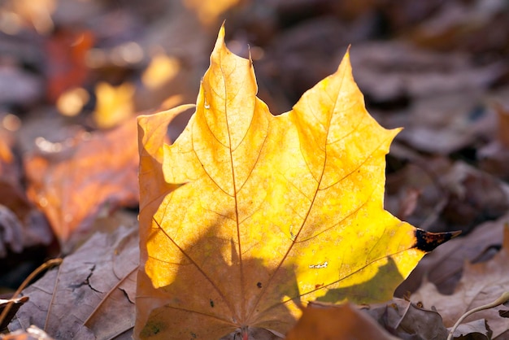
- distance camera the fallen leaf at (83, 178)
- ~439 mm
